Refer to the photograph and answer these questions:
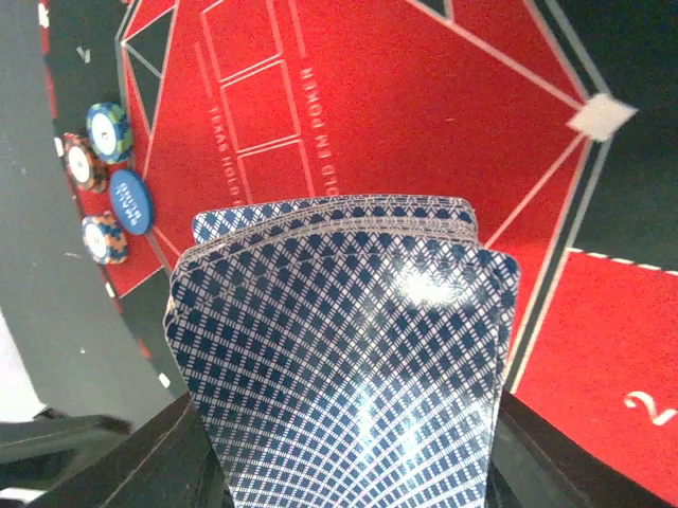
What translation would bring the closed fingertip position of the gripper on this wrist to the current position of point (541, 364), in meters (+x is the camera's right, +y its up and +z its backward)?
(0.081, -0.011, -0.071)

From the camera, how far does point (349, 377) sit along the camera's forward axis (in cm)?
7.4

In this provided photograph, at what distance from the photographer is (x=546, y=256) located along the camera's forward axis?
6.04 inches

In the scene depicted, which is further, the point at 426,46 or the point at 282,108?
the point at 282,108

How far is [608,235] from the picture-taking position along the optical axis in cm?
14.0

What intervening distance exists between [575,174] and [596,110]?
2.1 centimetres

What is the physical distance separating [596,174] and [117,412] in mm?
505

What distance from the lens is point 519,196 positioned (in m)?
0.152

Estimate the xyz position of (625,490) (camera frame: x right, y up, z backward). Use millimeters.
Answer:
(36, -29, -50)

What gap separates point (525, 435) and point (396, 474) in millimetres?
30

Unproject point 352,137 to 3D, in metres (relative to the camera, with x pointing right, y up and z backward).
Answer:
(0.008, 0.053, -0.184)

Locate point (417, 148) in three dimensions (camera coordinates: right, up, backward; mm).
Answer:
(34, 43, -169)

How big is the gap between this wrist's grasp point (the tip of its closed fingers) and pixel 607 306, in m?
0.108

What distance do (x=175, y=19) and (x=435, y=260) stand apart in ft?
0.755

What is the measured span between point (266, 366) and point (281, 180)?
6.14 inches

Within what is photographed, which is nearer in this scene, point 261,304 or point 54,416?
point 261,304

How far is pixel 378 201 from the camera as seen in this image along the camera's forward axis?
0.245ft

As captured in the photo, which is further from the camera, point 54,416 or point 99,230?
point 54,416

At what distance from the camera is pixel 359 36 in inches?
6.63

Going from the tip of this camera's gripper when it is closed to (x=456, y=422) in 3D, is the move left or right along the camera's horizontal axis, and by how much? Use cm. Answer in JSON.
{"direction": "right", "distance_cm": 1.9}

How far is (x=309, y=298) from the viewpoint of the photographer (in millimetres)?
68

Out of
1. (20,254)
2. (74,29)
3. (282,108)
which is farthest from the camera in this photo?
(20,254)

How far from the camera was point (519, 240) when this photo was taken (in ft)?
0.516

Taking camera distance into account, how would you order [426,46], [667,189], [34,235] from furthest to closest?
[34,235], [426,46], [667,189]

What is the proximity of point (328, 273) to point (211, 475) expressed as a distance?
39mm

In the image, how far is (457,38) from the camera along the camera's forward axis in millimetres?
148

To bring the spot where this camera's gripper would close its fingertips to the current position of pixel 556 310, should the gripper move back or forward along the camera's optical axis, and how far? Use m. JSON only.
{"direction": "forward", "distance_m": 0.062}
